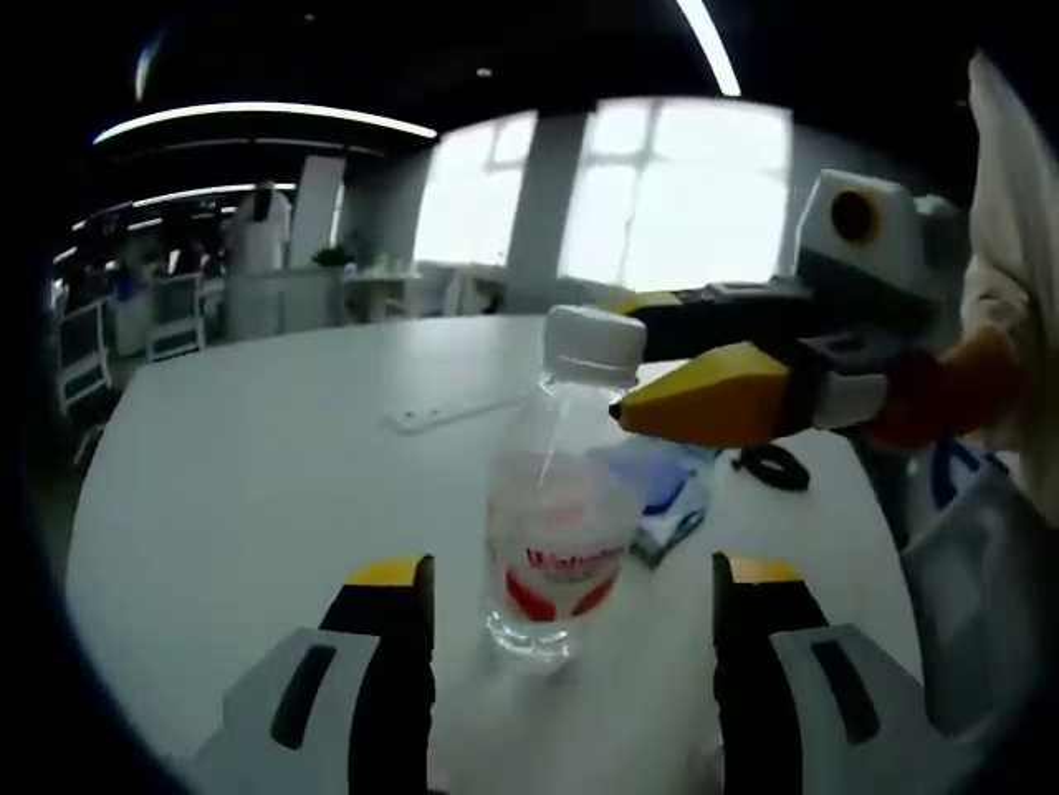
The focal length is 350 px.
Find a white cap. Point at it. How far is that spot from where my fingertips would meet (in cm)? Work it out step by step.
Where the fingertips would meet: pixel (557, 545), depth ≈ 12.4 cm
White cap: pixel (593, 343), depth ≈ 9.4 cm
Ahead = object depth − fingertip depth = 9.4 − 12.4 = -3.0 cm
Right of the fingertips ≈ 1.0 cm
Down from the fingertips ≈ -6.8 cm
Straight-line distance = √(ahead² + right² + down²) = √((-3.0)² + 1.0² + (-6.8)²) = 7.5 cm
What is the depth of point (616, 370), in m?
0.096
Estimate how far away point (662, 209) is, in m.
2.290
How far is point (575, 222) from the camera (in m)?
2.709
